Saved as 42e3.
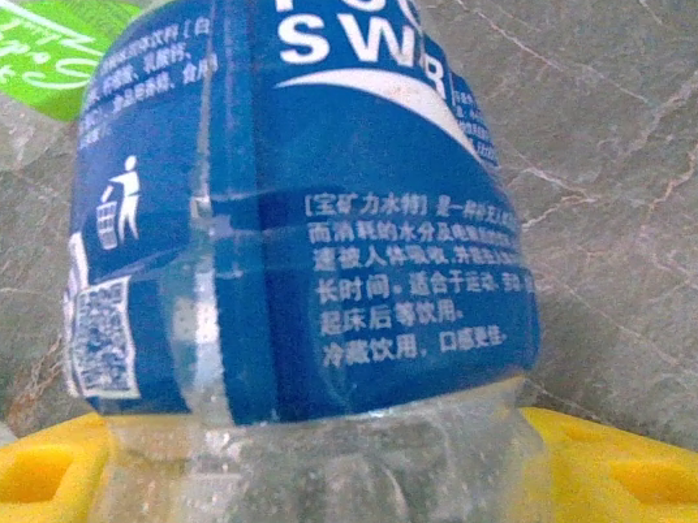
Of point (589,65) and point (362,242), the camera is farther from point (589,65).
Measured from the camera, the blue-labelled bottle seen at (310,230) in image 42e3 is 6.0 centimeters away.
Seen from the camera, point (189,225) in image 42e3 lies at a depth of 6.0 centimeters.
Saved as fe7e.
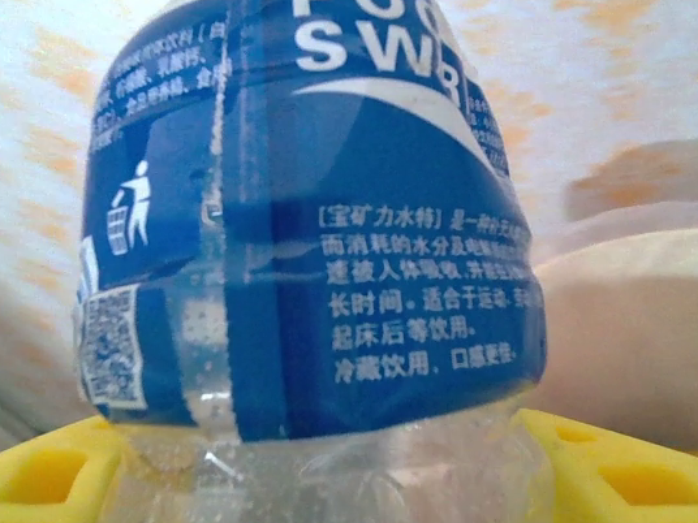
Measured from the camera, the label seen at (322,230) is 6.2 centimeters away.
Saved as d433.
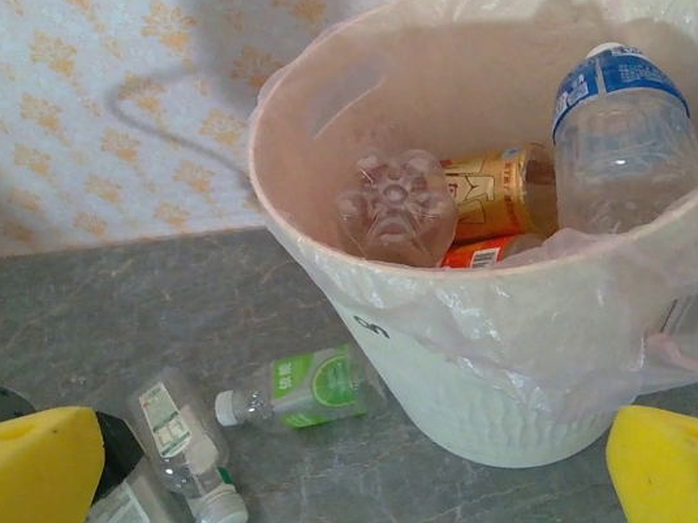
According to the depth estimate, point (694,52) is 27.0 centimeters from the camera.
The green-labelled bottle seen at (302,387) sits 46.4 centimeters from the camera.
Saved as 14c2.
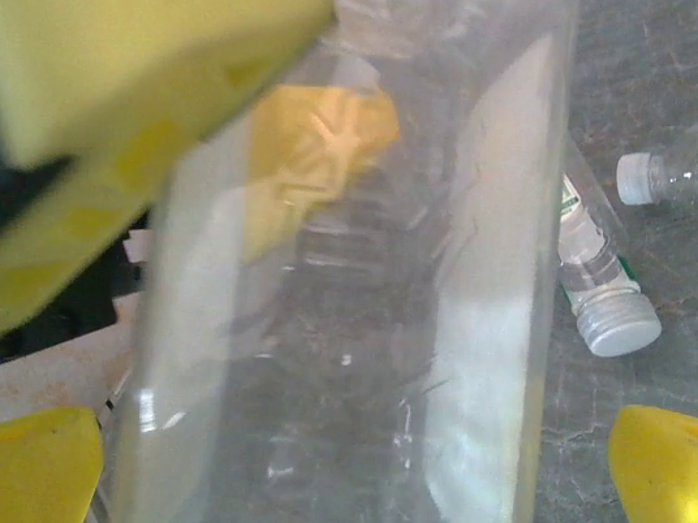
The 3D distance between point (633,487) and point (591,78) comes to 40.9 centimeters.
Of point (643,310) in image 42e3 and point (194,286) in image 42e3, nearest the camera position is point (194,286) in image 42e3.
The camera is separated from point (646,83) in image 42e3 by 10.1 centimeters.
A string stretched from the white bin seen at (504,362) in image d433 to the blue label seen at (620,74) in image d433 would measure 17.2 centimeters.
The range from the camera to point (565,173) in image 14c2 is 32.3 centimeters.
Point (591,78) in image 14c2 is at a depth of 41.5 centimeters.
